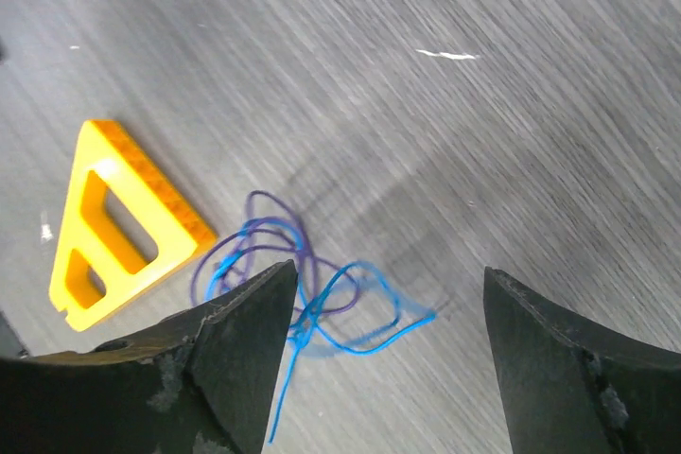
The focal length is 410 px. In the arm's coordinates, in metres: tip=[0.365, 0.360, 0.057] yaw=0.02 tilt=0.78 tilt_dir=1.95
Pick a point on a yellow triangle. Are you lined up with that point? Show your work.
Yellow triangle: at (113, 165)
Spot straight below the gripper: (418, 251)
Offset right in the image ≈ -0.168 m
Offset up in the image ≈ 0.037 m
Image right, in the arm's axes = (cos(yaw), sin(yaw)) = (cos(0.02), sin(0.02)) = (1.000, 0.020)
Image up, in the arm's axes = (-sin(yaw), cos(yaw)) = (-0.020, 1.000)
Move = offset right × image right + offset up × image up = -0.168 × (1.000, 0.020) + 0.037 × (-0.020, 1.000) = (-0.169, 0.034) m
Goal = tip + move = (0.365, 0.360) + (-0.169, 0.034) = (0.196, 0.394) m
Distance to move = √((-0.169)² + 0.034²) = 0.172 m
Lined up (within 0.02 m)? 0.172 ≥ 0.02, so no
